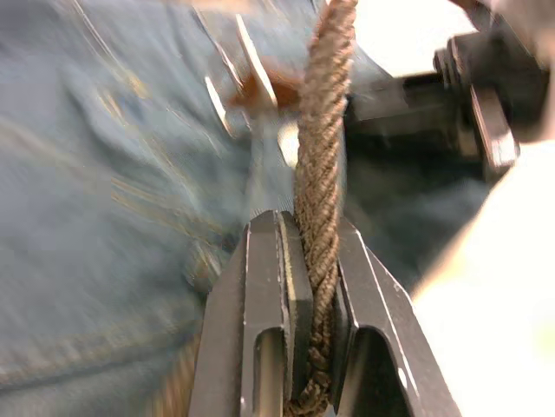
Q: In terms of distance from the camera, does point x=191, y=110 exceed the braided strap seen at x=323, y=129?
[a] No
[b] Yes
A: [b] Yes
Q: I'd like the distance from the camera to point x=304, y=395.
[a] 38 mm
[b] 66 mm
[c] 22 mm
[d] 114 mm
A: [b] 66 mm
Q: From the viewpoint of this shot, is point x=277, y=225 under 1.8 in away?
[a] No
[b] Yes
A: [a] No
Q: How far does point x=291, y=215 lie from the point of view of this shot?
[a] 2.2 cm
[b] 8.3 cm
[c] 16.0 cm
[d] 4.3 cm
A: [b] 8.3 cm
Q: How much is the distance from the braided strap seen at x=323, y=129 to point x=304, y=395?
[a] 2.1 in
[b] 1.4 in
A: [a] 2.1 in
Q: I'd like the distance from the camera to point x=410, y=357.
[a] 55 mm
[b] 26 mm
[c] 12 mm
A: [a] 55 mm
